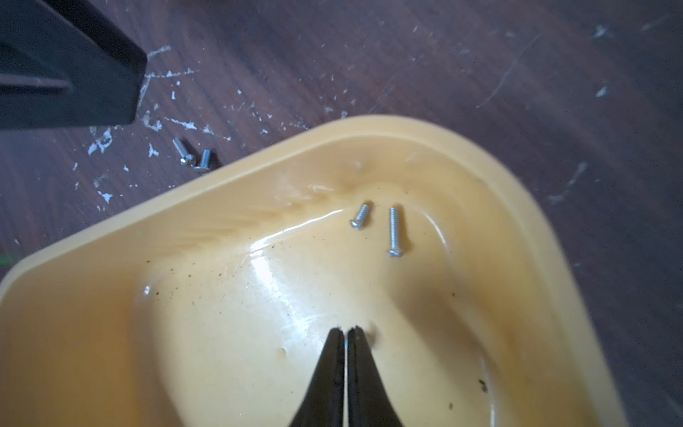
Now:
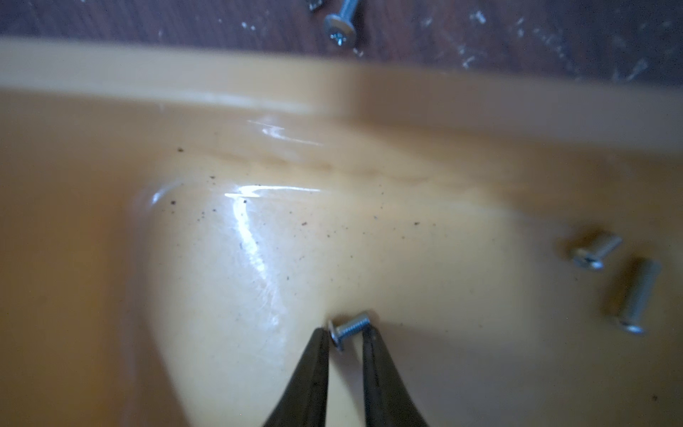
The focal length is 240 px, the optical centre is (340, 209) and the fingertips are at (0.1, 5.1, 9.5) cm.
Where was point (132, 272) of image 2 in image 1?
[144, 346]
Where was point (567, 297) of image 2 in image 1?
[367, 251]
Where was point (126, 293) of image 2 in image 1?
[143, 362]
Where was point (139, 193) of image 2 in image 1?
[136, 294]
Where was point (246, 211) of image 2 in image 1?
[191, 281]
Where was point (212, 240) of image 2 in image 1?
[181, 306]
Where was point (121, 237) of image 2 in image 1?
[133, 326]
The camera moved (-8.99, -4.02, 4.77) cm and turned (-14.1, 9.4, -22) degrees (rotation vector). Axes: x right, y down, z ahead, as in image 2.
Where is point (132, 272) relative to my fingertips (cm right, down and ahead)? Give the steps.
Match in image 1: (144, 346)
Lens distortion: small, but non-square pixels can throw off triangulation
Depth by eye ≈ 10.4 cm
Right of the camera ≈ -9.1 cm
Down from the camera ≈ 2.5 cm
Offset = (right, down, depth) − fingertips = (-9.1, 2.5, 10.4) − (0.1, 5.1, 9.5) = (-9.2, -2.6, 0.9) cm
Between the fingers? no
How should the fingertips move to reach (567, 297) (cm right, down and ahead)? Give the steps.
Match in image 1: (367, 251)
Lens distortion: small
Without the rotation = (367, 251) rotated by (14.1, -9.4, 22) degrees = (322, 192)
Parallax in x = 322 − 567 = -245 px
Pixels from centre = 322 − 340 = -18 px
Depth = (focal length × move right − pixels from centre × move ahead) / parallax = (240 × (-8.99) − (-18) × 4.77) / (-245) = (-2157.6 − (-85.86)) / (-245) = -2071.74 / (-245) = 8.5 cm
Right of the camera ≈ 8.0 cm
Down from the camera ≈ 2.9 cm
Offset = (right, down, depth) − fingertips = (8.0, 2.9, 8.5) − (0.1, 5.1, 9.5) = (7.9, -2.2, -1.0) cm
Between the fingers? no
